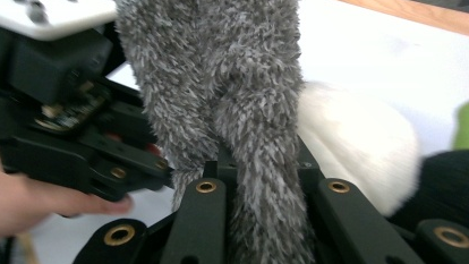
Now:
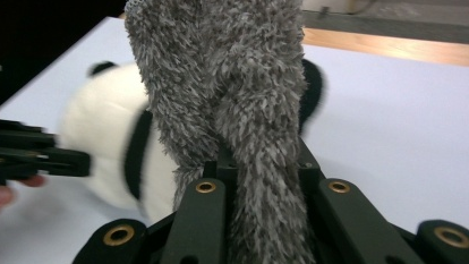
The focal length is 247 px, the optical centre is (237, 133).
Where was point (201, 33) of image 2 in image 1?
moved
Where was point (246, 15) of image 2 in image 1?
moved
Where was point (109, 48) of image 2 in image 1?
hidden
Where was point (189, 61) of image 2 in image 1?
moved
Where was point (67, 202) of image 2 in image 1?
hidden
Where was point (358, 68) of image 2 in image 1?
out of view
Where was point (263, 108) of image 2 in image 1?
moved
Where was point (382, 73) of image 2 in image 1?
out of view
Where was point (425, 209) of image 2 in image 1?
out of view
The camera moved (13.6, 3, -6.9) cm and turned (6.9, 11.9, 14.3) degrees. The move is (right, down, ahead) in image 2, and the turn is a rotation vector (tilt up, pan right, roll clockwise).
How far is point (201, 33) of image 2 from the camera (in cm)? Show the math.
In image 1: it moved, so can't triangulate
Depth ≈ 8.7 cm
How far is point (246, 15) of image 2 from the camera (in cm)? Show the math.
In image 1: it moved, so can't triangulate
Depth ≈ 7.8 cm
